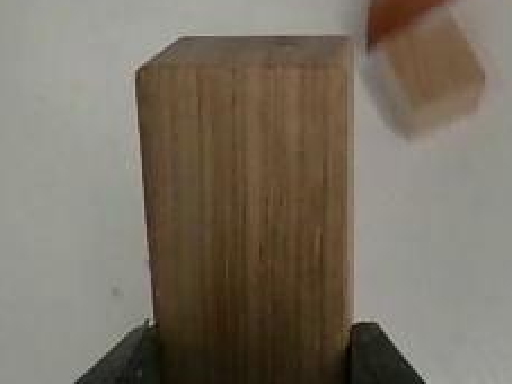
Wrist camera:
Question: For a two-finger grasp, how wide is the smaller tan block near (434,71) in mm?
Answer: 32

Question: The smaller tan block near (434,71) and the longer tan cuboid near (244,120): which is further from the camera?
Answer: smaller tan block

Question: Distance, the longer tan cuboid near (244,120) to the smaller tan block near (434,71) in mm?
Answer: 200

